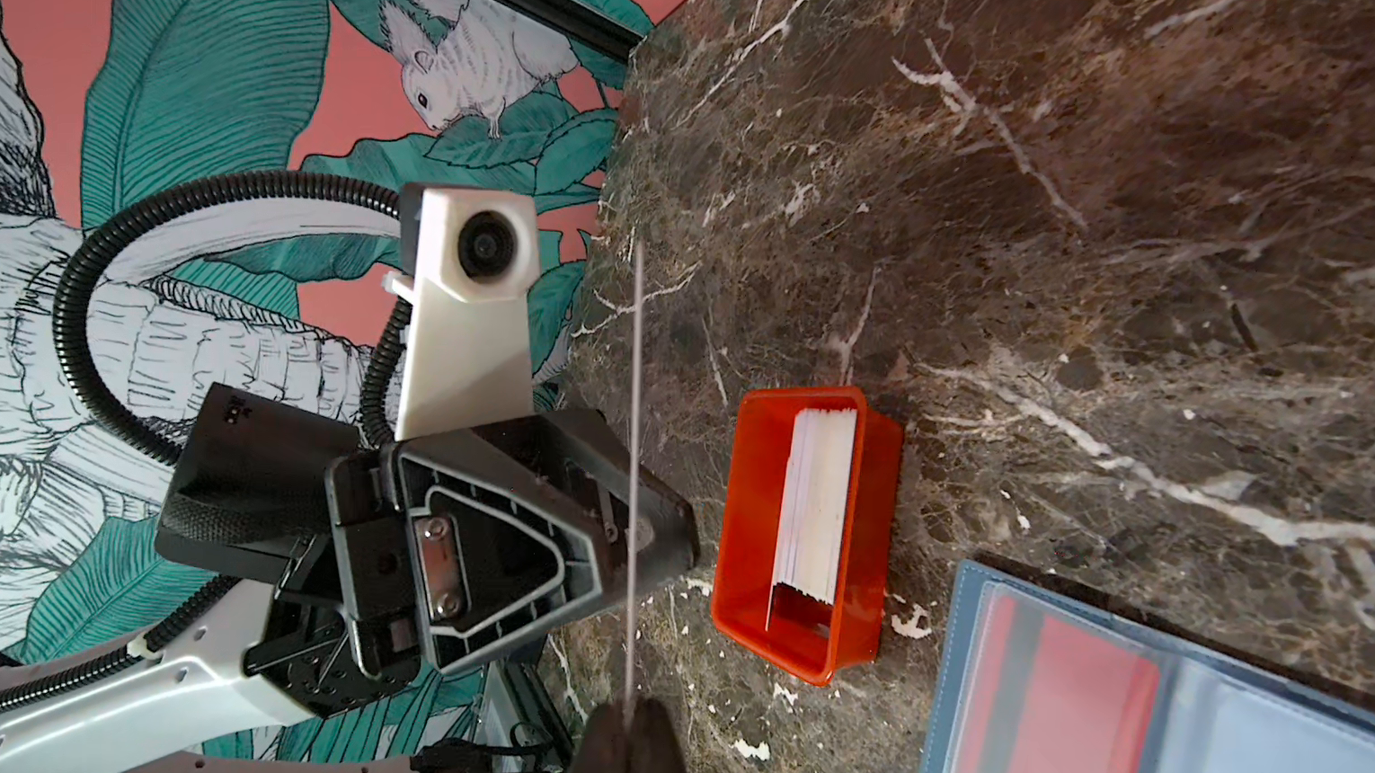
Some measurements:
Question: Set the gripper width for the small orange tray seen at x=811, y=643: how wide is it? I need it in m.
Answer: 0.096 m

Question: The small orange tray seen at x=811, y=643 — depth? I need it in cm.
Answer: 31.0 cm

